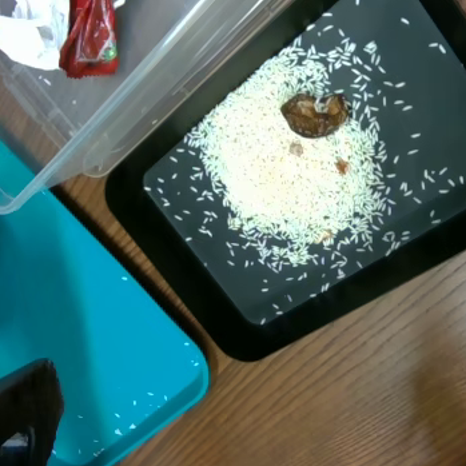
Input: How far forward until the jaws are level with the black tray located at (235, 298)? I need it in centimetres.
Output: Around 24.6 centimetres to go.
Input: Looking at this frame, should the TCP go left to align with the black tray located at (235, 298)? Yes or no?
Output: Yes
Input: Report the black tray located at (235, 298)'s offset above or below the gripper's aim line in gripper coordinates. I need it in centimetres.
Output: Move 14.4 centimetres down.
